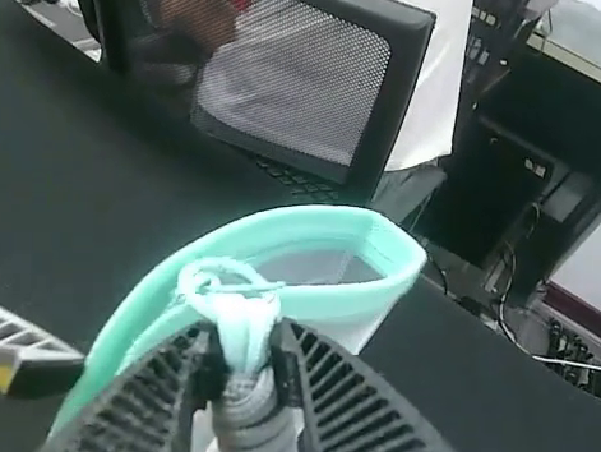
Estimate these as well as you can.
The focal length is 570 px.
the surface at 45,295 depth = 37.5cm.
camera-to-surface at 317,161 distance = 61.1cm.
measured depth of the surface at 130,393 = 9.7cm.
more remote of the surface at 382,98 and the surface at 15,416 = The surface at 382,98.
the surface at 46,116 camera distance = 50.1cm.
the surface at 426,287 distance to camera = 48.2cm.
